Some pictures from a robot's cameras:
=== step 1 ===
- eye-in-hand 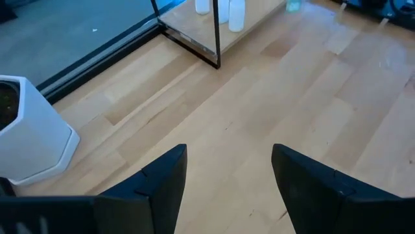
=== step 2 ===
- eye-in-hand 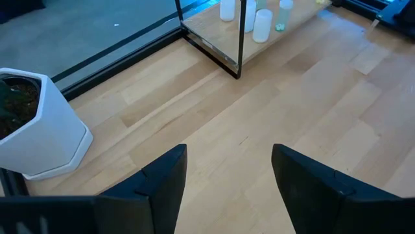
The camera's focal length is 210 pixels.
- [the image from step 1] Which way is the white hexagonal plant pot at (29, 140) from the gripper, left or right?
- Left.
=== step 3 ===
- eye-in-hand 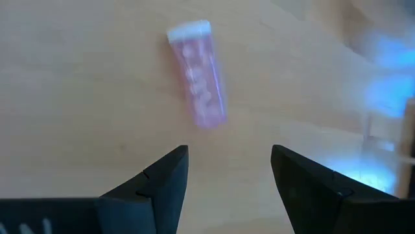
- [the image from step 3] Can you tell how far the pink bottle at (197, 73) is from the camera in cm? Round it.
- Around 15 cm.
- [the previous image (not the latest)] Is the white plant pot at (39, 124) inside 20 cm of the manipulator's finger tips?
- No.
